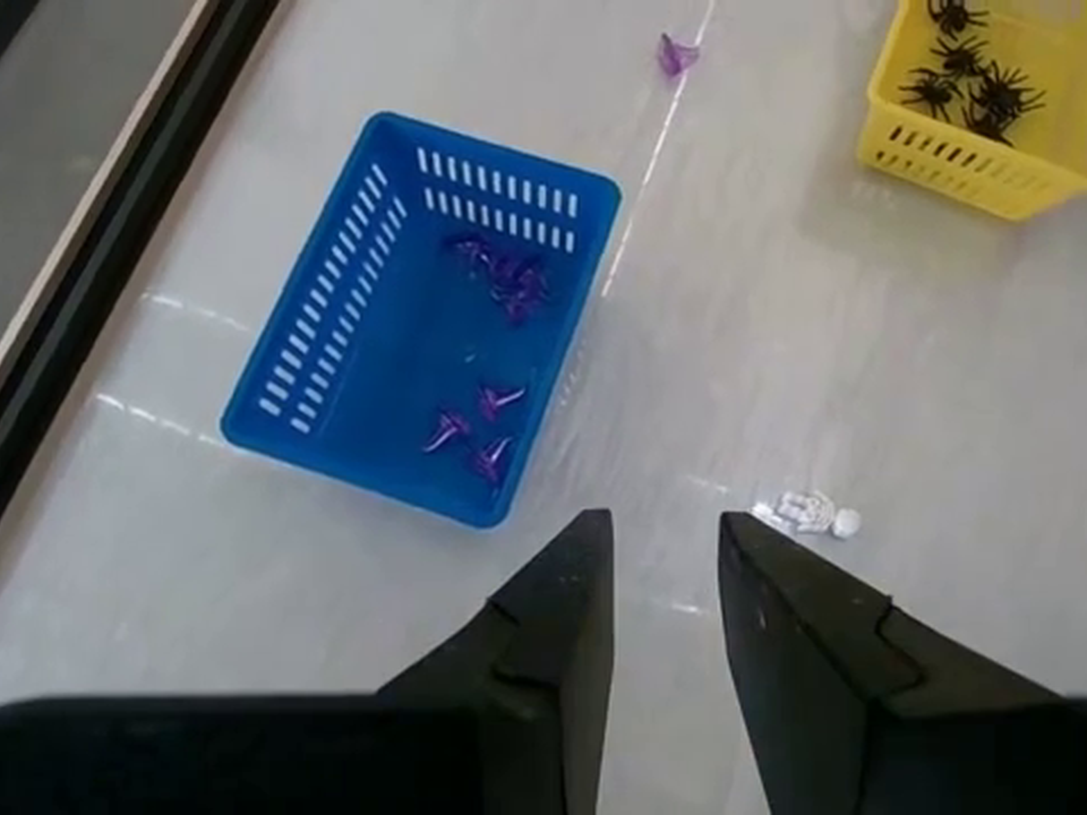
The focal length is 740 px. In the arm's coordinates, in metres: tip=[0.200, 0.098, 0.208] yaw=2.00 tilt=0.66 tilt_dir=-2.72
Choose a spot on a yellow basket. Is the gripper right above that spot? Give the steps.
Yellow basket: pixel (1076, 41)
Where the gripper would land: (625, 612)
Error right in the image ≈ 0.245 m
Error up in the image ≈ 0.293 m
Image right, in the arm's axes = (cos(yaw), sin(yaw)) = (cos(2.00), sin(2.00)) = (-0.416, 0.909)
Image up, in the arm's axes = (-sin(yaw), cos(yaw)) = (-0.909, -0.416)
Move = error right × image right + error up × image up = 0.245 × (-0.416, 0.909) + 0.293 × (-0.909, -0.416) = (-0.368, 0.101) m
Target = tip + move = (0.200, 0.098) + (-0.368, 0.101) = (-0.168, 0.199) m
Length of the move = √((-0.368)² + 0.101²) = 0.382 m
Lined up (within 0.02 m)? 0.382 ≥ 0.02, so no
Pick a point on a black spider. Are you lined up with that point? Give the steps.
Black spider: pixel (936, 91)
Where the gripper would land: (625, 612)
Error right in the image ≈ 0.168 m
Error up in the image ≈ 0.265 m
Image right, in the arm's axes = (cos(yaw), sin(yaw)) = (cos(2.00), sin(2.00)) = (-0.416, 0.909)
Image up, in the arm's axes = (-sin(yaw), cos(yaw)) = (-0.909, -0.416)
Move = error right × image right + error up × image up = 0.168 × (-0.416, 0.909) + 0.265 × (-0.909, -0.416) = (-0.311, 0.042) m
Target = tip + move = (0.200, 0.098) + (-0.311, 0.042) = (-0.111, 0.140) m
Length of the move = √((-0.311)² + 0.042²) = 0.314 m
Lined up (within 0.02 m)? 0.314 ≥ 0.02, so no
